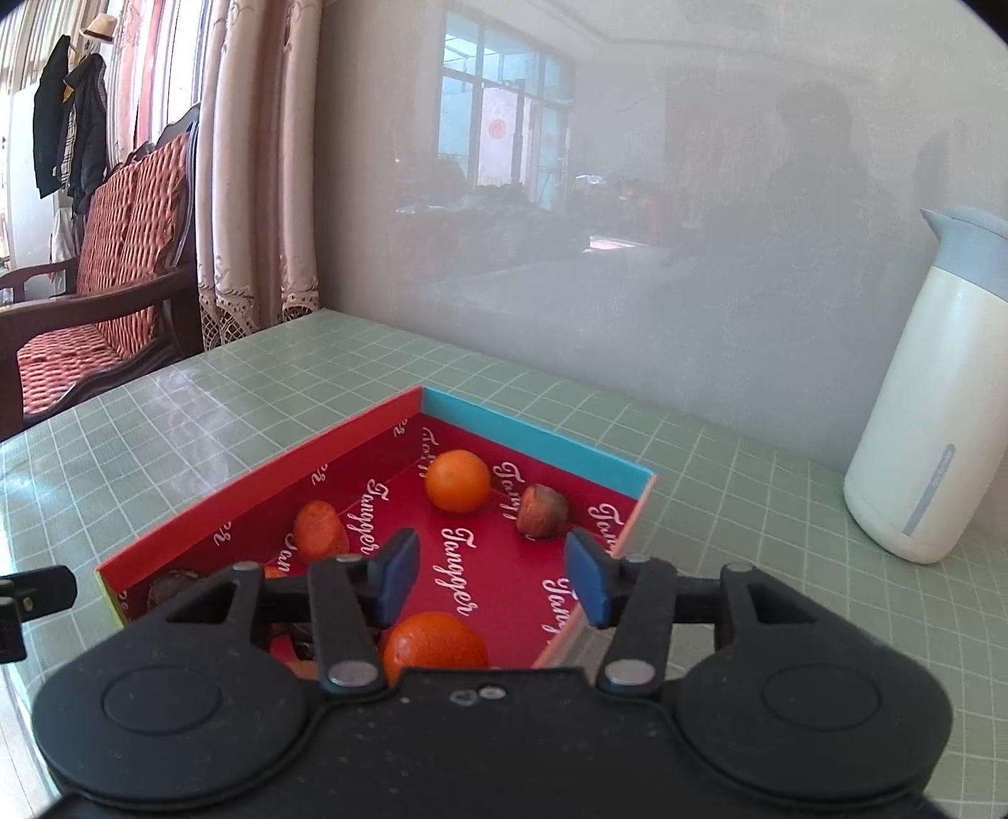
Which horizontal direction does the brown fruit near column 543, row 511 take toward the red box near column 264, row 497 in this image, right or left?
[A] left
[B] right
A
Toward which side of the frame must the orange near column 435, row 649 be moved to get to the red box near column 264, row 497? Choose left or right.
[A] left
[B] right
A
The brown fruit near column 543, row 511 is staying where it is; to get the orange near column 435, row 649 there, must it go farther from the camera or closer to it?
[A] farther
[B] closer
A
